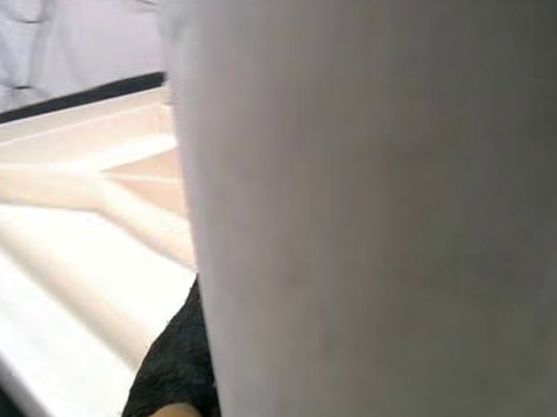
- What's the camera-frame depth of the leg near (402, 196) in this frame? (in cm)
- 4.4 cm.
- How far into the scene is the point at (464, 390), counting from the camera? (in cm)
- Approximately 5.2 cm.
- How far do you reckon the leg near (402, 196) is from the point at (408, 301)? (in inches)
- Estimated: 0.5 in.
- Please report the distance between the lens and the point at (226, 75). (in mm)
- It's roughly 48 mm from the lens.
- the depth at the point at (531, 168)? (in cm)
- The camera is 4.2 cm from the point at (531, 168).
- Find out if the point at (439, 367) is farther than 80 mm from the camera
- Nope
